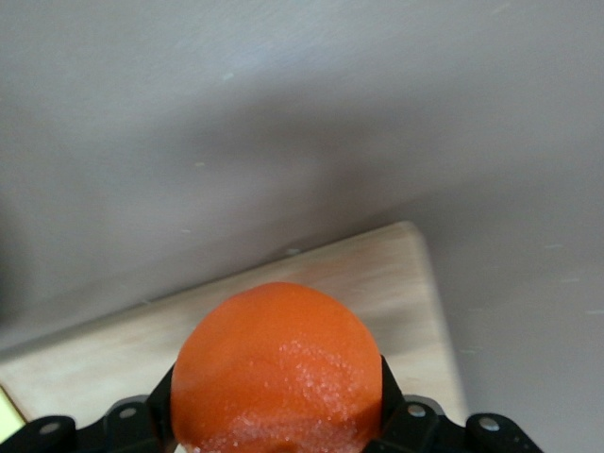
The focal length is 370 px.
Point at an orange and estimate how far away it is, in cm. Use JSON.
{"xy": [277, 373], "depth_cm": 10.3}
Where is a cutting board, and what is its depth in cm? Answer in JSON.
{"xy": [111, 359], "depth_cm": 18.8}
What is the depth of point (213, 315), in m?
0.118
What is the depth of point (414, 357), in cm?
19.3
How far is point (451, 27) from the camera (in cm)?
15.0
